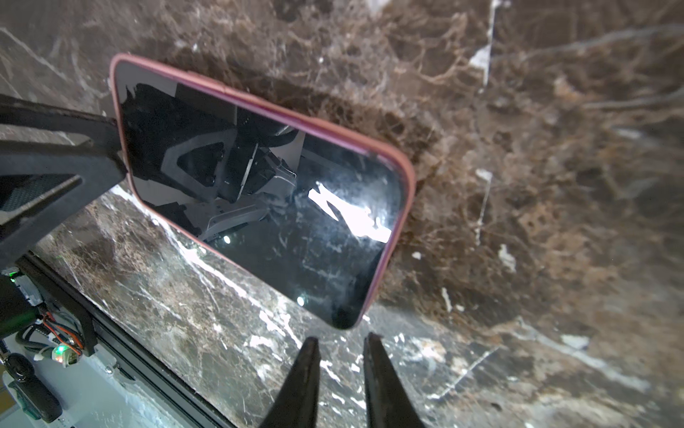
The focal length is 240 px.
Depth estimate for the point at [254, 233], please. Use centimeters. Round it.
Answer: 10
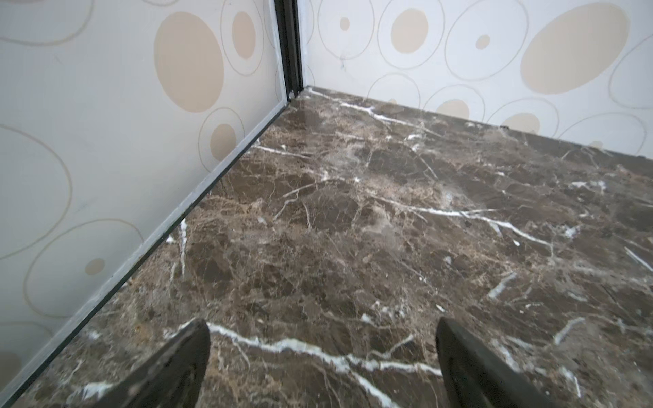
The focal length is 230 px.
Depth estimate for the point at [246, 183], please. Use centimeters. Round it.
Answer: 30
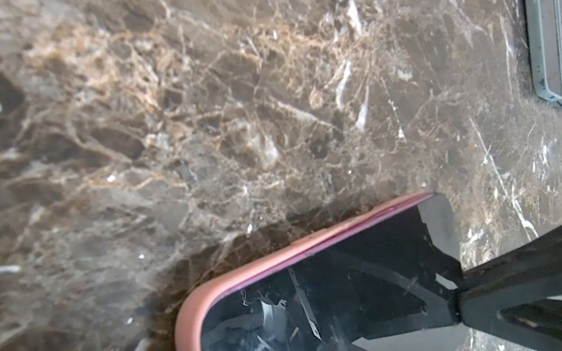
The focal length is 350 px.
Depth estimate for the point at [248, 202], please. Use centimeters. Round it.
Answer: 12
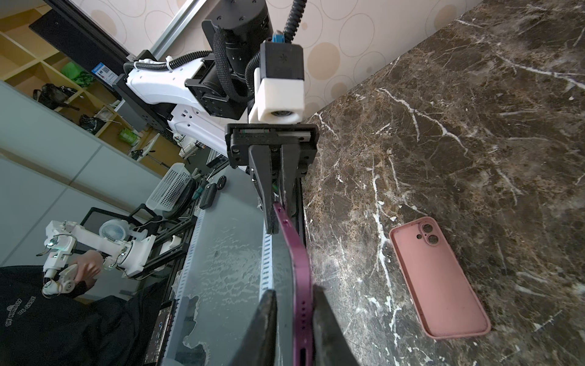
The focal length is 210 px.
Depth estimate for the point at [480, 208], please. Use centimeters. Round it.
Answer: 31
